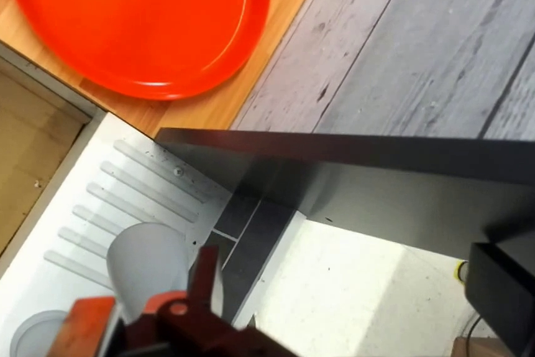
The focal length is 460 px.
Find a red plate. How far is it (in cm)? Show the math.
Location: (155, 40)
Endpoints: (44, 42), (256, 42)
Apparent size = 256 - 44 = 212 px
Physical size ~ 14.5 cm
Distance = focal length * physical size / apparent size = 460 * 14.5 / 212 = 31.5 cm
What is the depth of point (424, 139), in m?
0.131
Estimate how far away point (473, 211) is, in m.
0.132
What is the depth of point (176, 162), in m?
0.350
